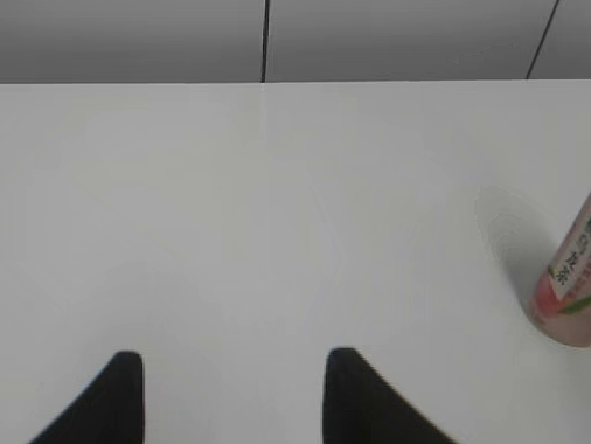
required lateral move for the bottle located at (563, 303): right
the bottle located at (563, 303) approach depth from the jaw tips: 285 millimeters
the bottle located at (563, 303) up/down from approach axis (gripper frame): down: 136 millimeters
